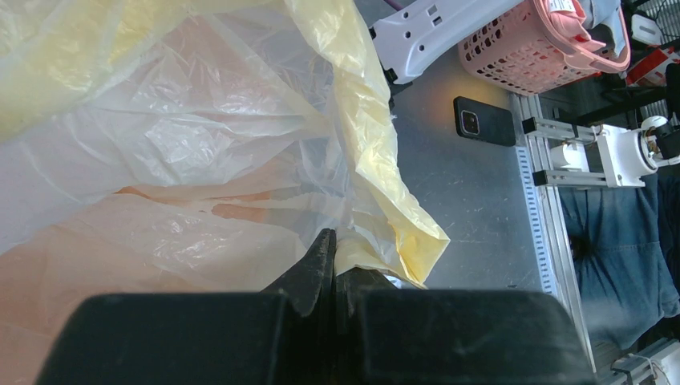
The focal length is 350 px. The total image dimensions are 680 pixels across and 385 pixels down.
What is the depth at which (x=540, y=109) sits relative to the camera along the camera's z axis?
0.785 meters

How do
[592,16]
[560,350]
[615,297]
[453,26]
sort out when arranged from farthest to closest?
[615,297], [592,16], [453,26], [560,350]

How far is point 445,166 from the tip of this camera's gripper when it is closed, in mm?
484

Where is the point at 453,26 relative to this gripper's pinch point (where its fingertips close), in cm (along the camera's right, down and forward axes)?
(10.4, -16.8, 15.8)

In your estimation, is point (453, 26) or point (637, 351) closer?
point (453, 26)

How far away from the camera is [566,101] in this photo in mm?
2640

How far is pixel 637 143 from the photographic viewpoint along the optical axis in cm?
79.4

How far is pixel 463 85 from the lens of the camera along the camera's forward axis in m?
0.658

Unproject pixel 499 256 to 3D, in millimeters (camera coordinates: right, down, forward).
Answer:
(287, 110, 617)

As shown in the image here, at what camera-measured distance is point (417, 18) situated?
0.320m

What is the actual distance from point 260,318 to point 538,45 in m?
0.666

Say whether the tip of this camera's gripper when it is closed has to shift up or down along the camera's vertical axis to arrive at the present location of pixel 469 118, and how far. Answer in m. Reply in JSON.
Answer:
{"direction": "up", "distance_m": 0.159}

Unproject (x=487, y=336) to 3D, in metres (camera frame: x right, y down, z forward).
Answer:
(0.013, 0.013, 0.031)

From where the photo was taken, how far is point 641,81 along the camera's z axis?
2946 millimetres

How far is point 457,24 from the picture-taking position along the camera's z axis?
306mm

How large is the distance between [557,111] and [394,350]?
10.001 ft

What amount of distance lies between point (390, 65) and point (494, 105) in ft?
1.438

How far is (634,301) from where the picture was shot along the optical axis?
89.2 cm

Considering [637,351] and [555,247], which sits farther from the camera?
[637,351]

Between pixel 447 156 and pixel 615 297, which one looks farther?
pixel 615 297

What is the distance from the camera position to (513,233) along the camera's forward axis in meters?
0.649

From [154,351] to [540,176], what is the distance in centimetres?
81.0

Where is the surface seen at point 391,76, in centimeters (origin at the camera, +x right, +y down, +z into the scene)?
(5.3, -11.9, 34.9)

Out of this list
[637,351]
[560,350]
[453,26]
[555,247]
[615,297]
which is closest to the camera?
[560,350]

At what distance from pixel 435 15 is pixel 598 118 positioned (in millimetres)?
3007

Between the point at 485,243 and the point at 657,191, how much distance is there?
671 mm

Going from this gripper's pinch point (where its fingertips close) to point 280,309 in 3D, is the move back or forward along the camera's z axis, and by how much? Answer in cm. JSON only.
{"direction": "back", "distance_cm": 11.2}
